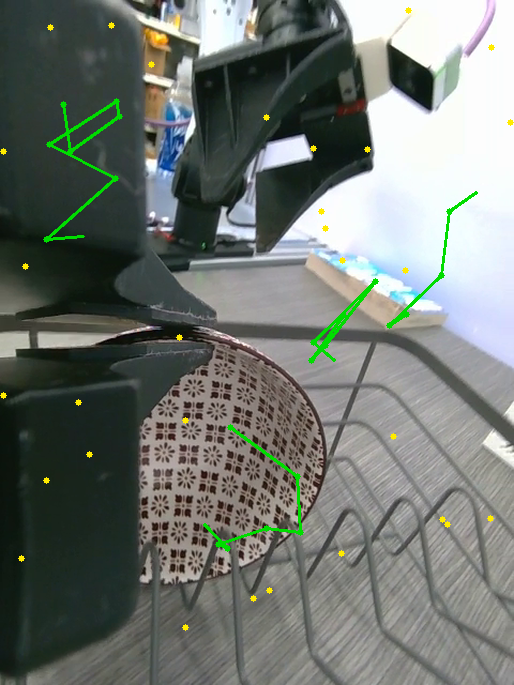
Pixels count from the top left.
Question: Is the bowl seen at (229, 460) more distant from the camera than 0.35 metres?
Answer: no

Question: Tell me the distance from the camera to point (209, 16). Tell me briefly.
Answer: About 0.510 metres.

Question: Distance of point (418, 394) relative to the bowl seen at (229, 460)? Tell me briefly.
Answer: Straight line: 0.308 metres.

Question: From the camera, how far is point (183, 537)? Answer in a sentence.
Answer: It's 0.189 metres away.

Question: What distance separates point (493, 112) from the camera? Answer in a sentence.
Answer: It's roughly 0.575 metres from the lens.

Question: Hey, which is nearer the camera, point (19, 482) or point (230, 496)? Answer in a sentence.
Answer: Pretty sure it's point (19, 482).

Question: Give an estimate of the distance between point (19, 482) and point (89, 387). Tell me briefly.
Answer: Estimated: 0.013 metres.

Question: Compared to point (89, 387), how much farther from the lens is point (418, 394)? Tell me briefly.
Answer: 0.401 metres, approximately.

